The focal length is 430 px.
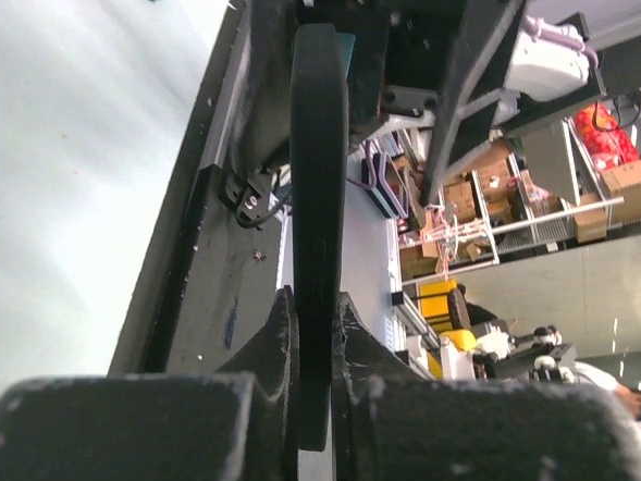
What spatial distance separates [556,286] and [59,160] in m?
4.80

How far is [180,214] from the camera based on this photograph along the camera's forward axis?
0.36 m

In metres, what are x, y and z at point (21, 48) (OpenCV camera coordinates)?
(-0.186, -0.119, 0.264)

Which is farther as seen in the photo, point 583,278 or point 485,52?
point 583,278

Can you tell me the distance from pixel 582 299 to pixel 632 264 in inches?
21.82

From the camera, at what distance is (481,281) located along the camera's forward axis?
442.9cm

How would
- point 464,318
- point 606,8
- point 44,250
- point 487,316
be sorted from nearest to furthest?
1. point 44,250
2. point 606,8
3. point 464,318
4. point 487,316

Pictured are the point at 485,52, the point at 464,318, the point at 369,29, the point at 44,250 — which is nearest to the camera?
the point at 485,52

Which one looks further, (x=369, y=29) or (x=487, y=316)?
(x=487, y=316)

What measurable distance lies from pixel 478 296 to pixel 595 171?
1.64 metres

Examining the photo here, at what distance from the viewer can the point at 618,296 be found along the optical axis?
418.6cm

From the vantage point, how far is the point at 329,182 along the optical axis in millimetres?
94

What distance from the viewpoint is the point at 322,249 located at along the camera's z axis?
104mm

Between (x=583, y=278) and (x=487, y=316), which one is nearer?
(x=583, y=278)

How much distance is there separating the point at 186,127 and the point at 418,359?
25.54 inches

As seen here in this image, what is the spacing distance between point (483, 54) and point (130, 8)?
332 mm

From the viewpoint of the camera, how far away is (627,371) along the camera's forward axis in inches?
174.27

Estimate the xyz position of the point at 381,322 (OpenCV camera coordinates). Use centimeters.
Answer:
(10.8, 14.5, 74.9)

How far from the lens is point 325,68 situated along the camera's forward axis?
3.59 inches

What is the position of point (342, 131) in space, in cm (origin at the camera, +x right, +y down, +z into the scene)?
(0.5, -2.3, 8.9)

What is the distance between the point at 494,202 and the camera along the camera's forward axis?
438.4cm

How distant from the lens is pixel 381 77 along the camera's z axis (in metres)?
0.21

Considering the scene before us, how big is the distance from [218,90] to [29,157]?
9.90 inches
